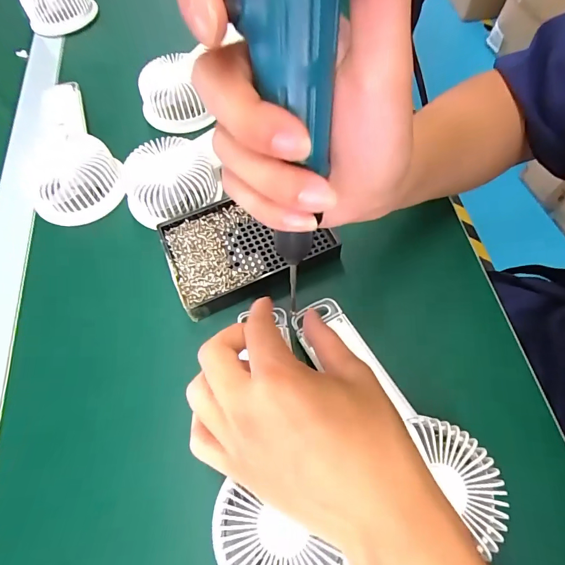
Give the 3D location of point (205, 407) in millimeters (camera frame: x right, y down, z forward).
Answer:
(-41, 67, 196)

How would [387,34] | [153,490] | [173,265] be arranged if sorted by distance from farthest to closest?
[153,490] > [173,265] > [387,34]

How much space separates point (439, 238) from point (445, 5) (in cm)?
185.6

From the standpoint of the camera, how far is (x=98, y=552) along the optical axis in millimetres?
377

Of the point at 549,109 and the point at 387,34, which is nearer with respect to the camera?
the point at 387,34

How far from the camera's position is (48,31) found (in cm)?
48.4

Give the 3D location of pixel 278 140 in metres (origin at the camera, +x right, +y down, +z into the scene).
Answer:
(-0.001, -0.054, 0.139)

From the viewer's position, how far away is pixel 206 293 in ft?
0.960

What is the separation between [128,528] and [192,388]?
309 millimetres

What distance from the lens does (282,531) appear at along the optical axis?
0.666ft

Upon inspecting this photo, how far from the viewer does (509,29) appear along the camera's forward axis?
138.6 centimetres

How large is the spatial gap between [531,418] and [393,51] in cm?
25.1

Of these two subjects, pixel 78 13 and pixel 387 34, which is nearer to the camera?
pixel 387 34

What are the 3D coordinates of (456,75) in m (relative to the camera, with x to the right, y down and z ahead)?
(0.857, -1.017, 1.795)

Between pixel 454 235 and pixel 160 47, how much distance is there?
0.614 m

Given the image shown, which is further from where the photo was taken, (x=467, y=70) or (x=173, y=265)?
(x=467, y=70)

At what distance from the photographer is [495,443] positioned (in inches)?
9.60

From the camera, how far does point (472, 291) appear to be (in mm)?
309

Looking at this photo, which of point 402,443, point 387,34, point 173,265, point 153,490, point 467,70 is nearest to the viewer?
point 387,34

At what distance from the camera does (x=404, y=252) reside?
324 millimetres

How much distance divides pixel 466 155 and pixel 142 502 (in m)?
0.484

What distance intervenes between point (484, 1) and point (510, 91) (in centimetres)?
186.5

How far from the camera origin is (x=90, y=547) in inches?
14.95
